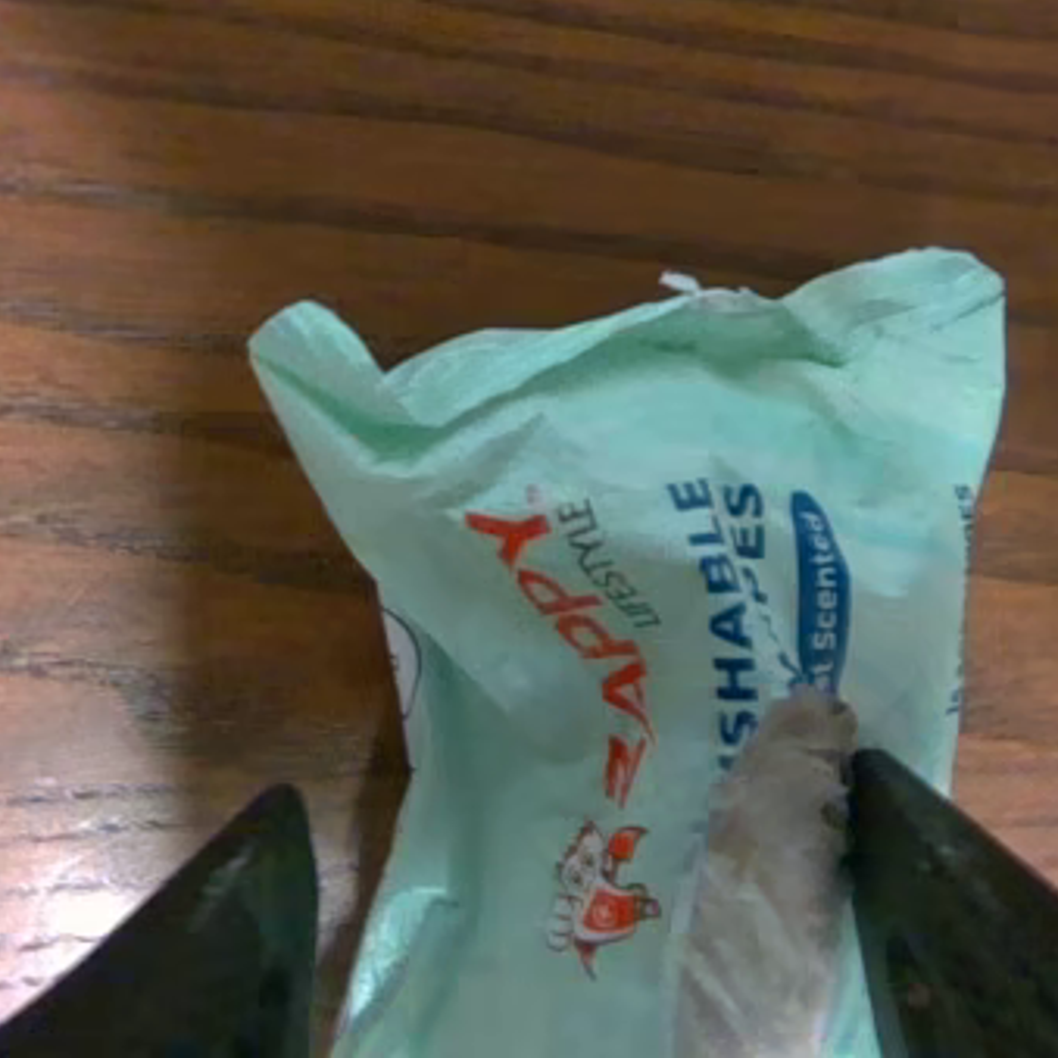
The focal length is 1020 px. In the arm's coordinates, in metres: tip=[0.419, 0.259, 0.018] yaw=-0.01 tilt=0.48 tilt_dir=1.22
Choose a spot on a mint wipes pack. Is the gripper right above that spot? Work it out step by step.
Mint wipes pack: at (653, 688)
Spot straight below the gripper: (546, 861)
Error right in the image ≈ 0.010 m
Error up in the image ≈ 0.017 m
Image right, in the arm's axes = (cos(yaw), sin(yaw)) = (cos(-0.01), sin(-0.01)) = (1.000, -0.010)
Image up, in the arm's axes = (-sin(yaw), cos(yaw)) = (0.010, 1.000)
Move = error right × image right + error up × image up = 0.010 × (1.000, -0.010) + 0.017 × (0.010, 1.000) = (0.010, 0.017) m
Goal = tip + move = (0.419, 0.259) + (0.010, 0.017) = (0.429, 0.276) m
Length of the move = √(0.010² + 0.017²) = 0.01972 m
Lined up (within 0.02 m)? 0.01972 < 0.02, so yes
